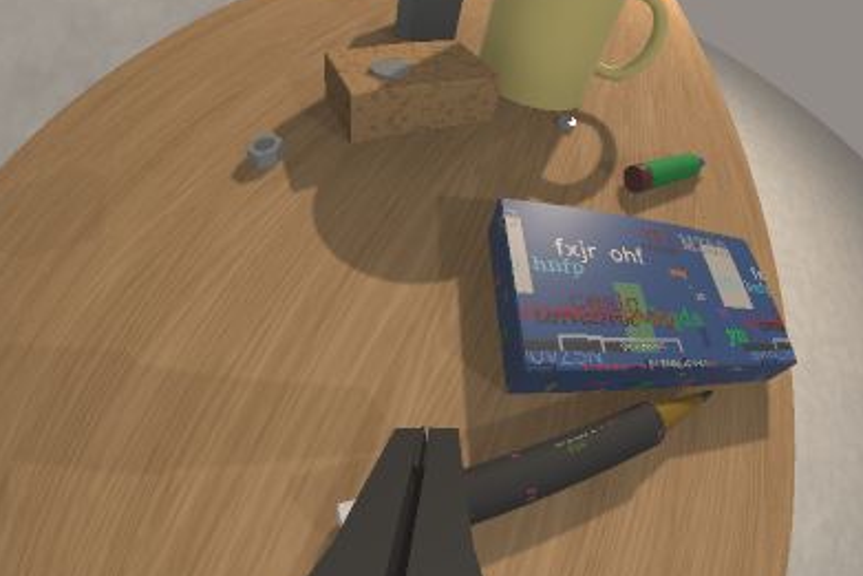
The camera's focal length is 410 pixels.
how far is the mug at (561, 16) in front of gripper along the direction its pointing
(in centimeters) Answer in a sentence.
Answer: The fingertips would draw level with the mug at (561, 16) after a forward move of 11.1 centimeters.
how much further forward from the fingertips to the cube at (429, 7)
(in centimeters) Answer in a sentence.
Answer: The fingertips would draw level with the cube at (429, 7) after a forward move of 18.2 centimeters.
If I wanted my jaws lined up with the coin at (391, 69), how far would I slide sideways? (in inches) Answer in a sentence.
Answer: Laterally, the coin at (391, 69) lies away from the gripper tips by 1.0 inches left.
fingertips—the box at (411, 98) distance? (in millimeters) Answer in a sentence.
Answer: The distance from the fingertips to the box at (411, 98) is 160 millimeters.
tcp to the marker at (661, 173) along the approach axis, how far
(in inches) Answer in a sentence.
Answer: Moving straight along its axis, the tool tip reaches the level of the marker at (661, 173) after 4.6 inches.
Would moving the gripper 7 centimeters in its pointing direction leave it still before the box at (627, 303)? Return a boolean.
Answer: false
